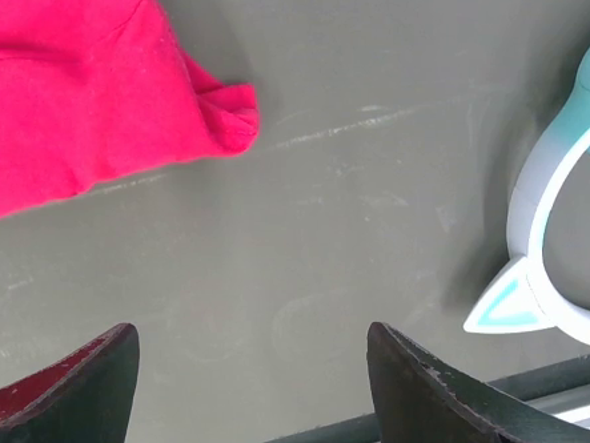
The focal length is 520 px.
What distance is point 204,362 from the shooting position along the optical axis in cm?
30.4

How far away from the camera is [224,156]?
258 millimetres

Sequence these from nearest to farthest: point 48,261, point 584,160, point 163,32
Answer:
point 163,32, point 48,261, point 584,160

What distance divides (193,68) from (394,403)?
19.7 centimetres

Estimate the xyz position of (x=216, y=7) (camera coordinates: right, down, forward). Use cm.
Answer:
(-3.8, -10.2, 25.6)

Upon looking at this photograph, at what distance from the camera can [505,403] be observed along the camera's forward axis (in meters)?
0.090

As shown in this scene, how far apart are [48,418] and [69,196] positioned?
0.645 ft

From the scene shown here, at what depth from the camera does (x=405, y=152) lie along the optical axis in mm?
289

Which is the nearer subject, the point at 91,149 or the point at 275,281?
the point at 91,149

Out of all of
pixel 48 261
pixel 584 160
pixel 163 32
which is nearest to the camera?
pixel 163 32

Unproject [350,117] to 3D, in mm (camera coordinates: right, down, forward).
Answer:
(29, -54, 279)

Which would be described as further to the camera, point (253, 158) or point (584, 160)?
point (584, 160)

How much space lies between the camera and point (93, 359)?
106 mm

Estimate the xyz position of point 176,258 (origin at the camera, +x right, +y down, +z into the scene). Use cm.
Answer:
(-6.6, 2.1, 28.5)

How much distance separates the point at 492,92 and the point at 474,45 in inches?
1.03

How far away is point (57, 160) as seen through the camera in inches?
9.83

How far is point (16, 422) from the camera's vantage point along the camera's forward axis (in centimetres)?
7.4

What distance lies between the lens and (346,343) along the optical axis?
1.032 feet

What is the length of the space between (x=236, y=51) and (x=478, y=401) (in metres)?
0.216

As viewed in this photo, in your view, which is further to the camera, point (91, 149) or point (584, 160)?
point (584, 160)

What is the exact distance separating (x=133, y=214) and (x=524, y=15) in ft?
0.741

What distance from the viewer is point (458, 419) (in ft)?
0.271

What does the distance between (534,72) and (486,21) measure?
0.039 meters
